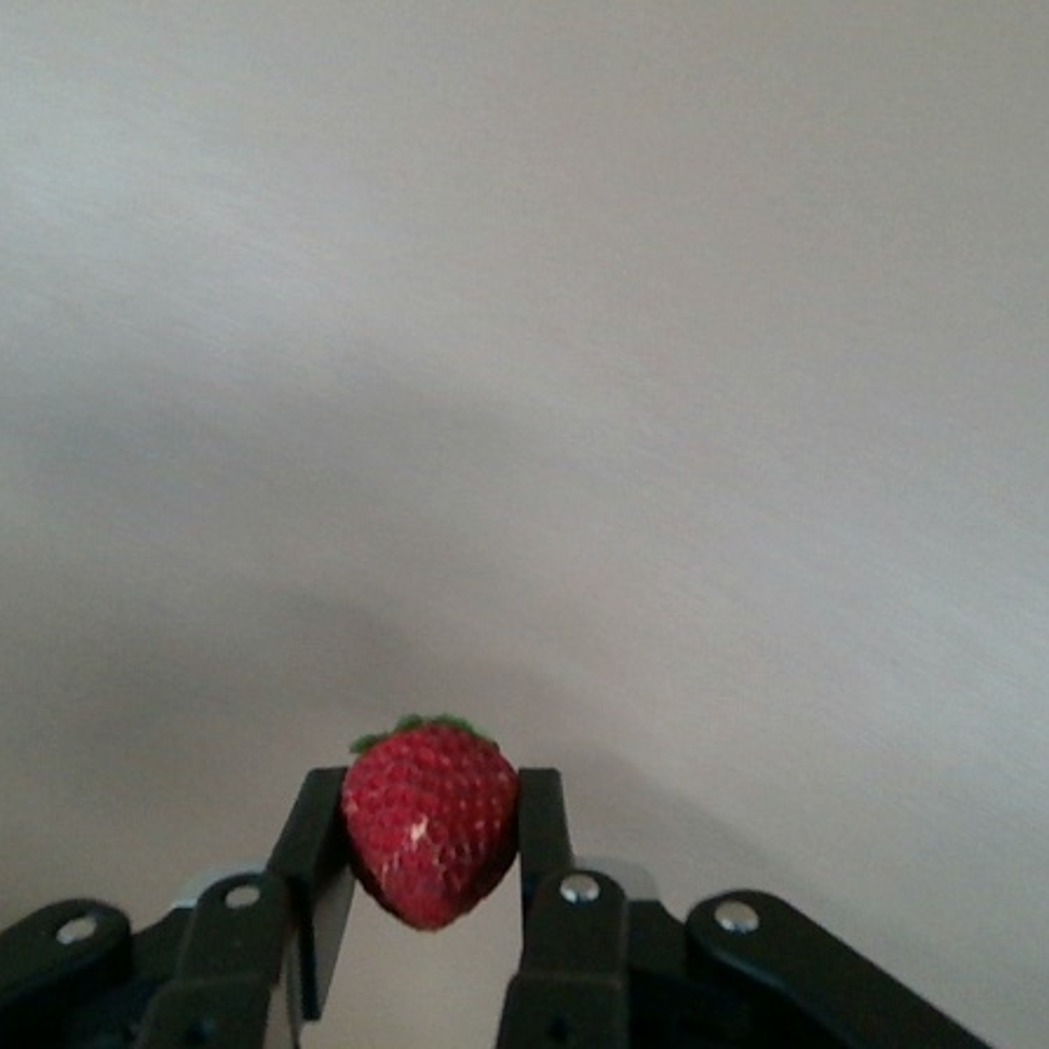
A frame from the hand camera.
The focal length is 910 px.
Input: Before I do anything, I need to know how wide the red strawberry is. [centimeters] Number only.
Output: 3
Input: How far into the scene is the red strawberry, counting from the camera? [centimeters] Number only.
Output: 14
